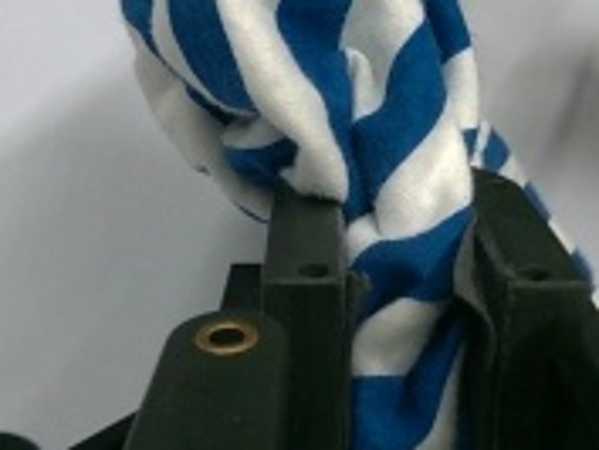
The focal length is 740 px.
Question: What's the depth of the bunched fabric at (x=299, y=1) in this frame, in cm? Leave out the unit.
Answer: 10.3

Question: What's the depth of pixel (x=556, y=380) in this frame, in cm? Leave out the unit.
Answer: 8.2

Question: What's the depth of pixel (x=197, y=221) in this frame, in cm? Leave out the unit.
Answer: 20.4

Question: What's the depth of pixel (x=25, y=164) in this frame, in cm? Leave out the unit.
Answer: 20.1

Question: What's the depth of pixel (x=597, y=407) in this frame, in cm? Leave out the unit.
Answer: 6.9

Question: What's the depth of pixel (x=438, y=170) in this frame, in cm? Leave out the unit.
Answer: 10.6

